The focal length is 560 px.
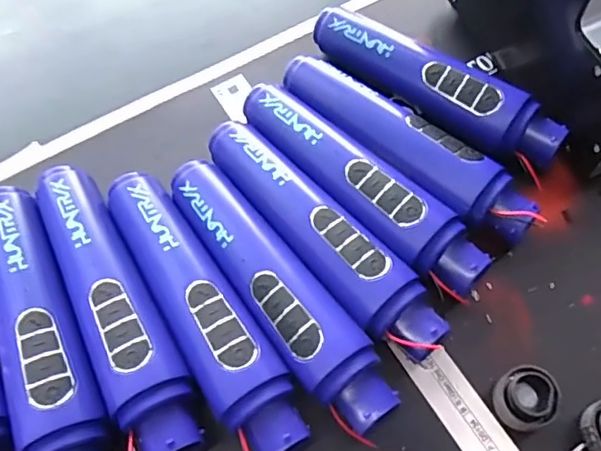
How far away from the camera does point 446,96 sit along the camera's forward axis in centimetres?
33.0

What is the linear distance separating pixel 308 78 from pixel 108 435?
22.5cm

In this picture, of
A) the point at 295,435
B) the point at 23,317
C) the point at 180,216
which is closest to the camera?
the point at 295,435

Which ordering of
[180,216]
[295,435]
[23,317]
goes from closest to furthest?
1. [295,435]
2. [23,317]
3. [180,216]

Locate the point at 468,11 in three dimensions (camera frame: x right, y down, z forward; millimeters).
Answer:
(118, -150, 388)

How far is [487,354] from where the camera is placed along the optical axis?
0.295 meters

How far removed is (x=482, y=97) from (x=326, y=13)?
0.119m

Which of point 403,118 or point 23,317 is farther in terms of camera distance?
point 403,118

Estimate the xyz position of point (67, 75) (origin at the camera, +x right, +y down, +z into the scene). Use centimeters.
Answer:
(-16.4, -10.6, 41.6)

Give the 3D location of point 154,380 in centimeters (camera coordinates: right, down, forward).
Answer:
(-6.9, 7.3, 27.2)

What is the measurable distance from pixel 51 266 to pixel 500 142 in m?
0.258

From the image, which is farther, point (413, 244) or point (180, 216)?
point (180, 216)

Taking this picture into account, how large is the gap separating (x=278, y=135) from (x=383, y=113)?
0.207ft

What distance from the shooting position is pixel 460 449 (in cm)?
27.5

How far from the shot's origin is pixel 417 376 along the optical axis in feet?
0.957

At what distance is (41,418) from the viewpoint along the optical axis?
0.266 metres

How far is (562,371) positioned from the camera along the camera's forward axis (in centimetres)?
28.8

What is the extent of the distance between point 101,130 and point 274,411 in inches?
8.44

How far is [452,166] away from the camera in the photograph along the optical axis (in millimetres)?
305

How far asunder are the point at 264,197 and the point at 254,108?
0.207 feet

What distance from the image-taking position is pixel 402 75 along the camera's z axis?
1.138 feet

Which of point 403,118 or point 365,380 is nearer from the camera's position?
point 365,380

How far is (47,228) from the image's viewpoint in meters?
0.319
